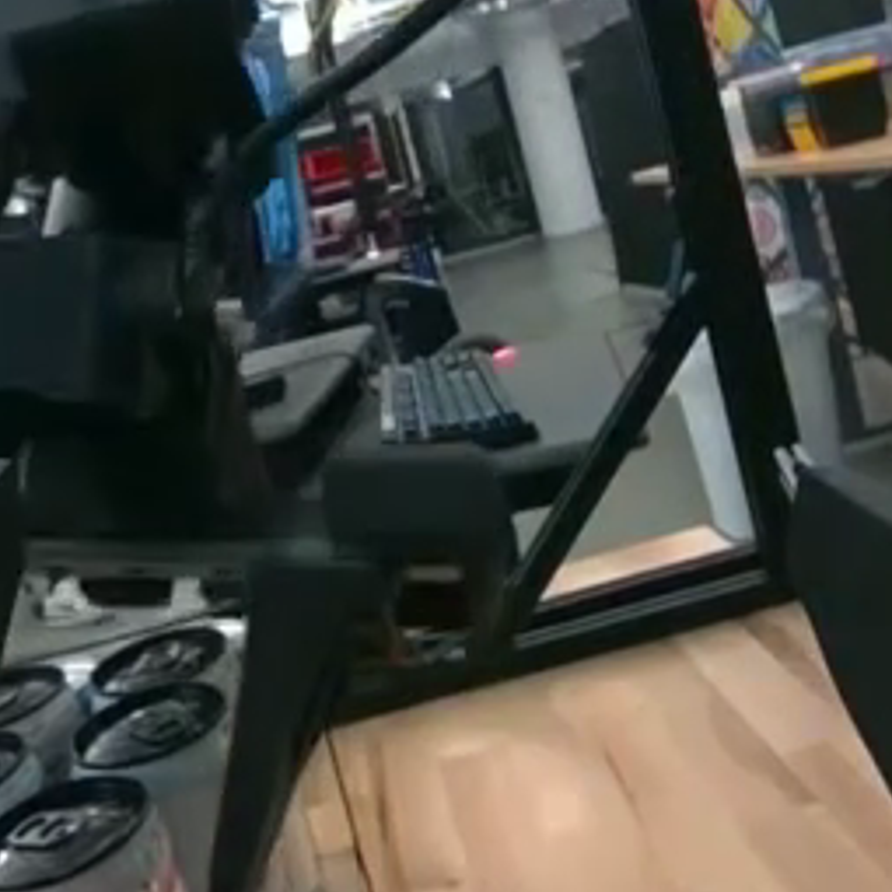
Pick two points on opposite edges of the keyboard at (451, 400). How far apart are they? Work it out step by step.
Actual size ≈ 14.5 cm
Opposite edges: (383, 400), (508, 400)
Size in the image = 508 - 383 = 125 px
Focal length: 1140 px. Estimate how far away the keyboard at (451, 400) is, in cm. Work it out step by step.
Distance from the camera = focal length * actual size / size in the image = 1140 * 14.5 / 125 = 132.2 cm
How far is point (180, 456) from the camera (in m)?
0.254
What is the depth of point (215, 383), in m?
0.261
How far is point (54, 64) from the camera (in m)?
0.236
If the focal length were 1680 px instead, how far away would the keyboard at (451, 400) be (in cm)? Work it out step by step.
Distance from the camera = focal length * actual size / size in the image = 1680 * 14.5 / 125 = 194.9 cm
